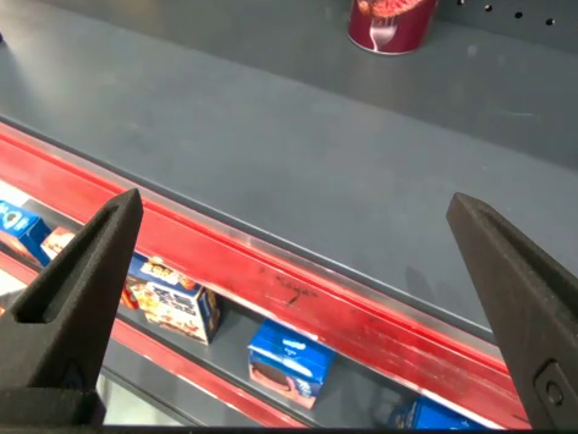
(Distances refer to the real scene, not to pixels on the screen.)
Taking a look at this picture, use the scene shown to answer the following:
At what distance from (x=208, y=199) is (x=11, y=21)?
299 millimetres

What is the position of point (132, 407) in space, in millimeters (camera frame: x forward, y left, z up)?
(976, 393, -479)

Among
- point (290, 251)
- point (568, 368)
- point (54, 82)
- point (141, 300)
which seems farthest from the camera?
point (141, 300)

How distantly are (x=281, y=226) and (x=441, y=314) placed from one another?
0.107m

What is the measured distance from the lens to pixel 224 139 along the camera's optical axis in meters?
0.291

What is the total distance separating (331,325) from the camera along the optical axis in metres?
0.270

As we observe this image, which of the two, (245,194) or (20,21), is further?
(20,21)

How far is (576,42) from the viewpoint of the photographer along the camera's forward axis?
36.9 cm

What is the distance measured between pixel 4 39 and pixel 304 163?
0.306 m

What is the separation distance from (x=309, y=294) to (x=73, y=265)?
18.7 centimetres

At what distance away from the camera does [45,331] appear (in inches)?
2.79

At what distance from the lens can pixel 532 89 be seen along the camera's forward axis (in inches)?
13.59

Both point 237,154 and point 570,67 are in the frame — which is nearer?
point 237,154

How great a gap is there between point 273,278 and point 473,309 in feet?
0.401

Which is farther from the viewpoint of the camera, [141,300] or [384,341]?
[141,300]

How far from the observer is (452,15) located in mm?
392

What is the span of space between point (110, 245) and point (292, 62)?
0.969ft

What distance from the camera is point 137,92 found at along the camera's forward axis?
315 mm

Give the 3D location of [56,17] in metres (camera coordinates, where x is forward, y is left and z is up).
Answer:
(0.374, 0.228, 0.196)

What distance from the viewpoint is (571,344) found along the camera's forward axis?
3.00 inches

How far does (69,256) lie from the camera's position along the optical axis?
0.088 m

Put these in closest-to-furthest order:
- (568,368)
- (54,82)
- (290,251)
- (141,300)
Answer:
1. (568,368)
2. (290,251)
3. (54,82)
4. (141,300)

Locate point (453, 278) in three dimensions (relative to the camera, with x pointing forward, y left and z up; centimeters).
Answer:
(24.2, -9.9, -3.6)
